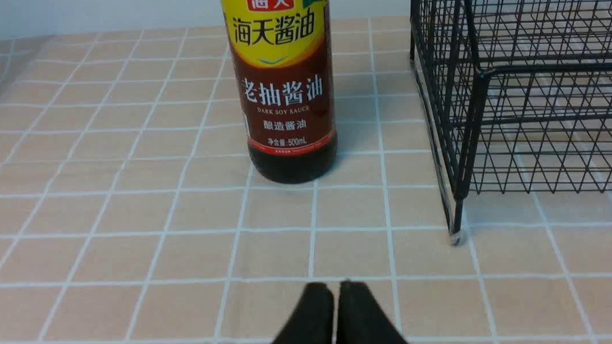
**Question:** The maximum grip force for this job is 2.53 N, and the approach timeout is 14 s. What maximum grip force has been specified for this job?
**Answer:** 2.53 N

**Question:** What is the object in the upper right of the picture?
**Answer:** It is a black wire mesh basket or rack.

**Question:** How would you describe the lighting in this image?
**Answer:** The scene is lit fairly evenly, without harsh shadows.

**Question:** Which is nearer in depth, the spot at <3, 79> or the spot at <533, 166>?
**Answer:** spot at <533, 166>

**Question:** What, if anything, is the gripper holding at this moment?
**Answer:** Nothing.

